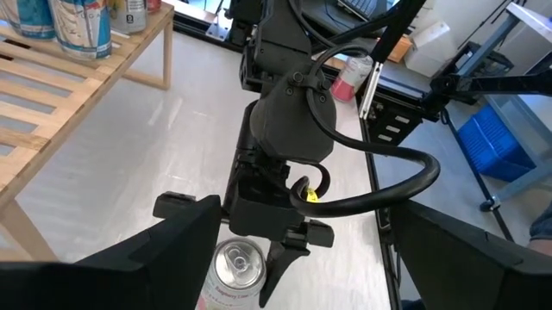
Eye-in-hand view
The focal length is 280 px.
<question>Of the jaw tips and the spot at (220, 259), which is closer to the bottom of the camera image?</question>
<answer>the spot at (220, 259)</answer>
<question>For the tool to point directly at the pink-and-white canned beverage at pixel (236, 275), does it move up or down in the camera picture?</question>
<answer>down</answer>
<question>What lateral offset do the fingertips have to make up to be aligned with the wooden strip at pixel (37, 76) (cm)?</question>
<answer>25.5 centimeters to the left</answer>
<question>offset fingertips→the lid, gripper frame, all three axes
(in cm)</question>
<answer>4.9 centimeters to the left, then 12.5 centimeters down, then 12.4 centimeters forward</answer>
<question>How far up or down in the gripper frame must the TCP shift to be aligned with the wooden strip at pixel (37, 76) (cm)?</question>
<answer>3.8 centimeters up</answer>
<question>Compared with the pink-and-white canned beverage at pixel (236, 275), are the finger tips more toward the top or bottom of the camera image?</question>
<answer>top</answer>
